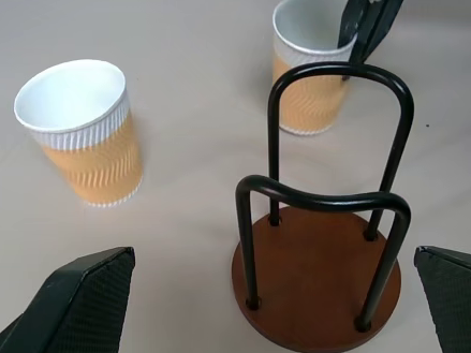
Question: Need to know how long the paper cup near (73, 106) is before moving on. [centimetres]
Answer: 10.0

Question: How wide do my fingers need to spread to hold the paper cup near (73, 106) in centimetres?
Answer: 6.4

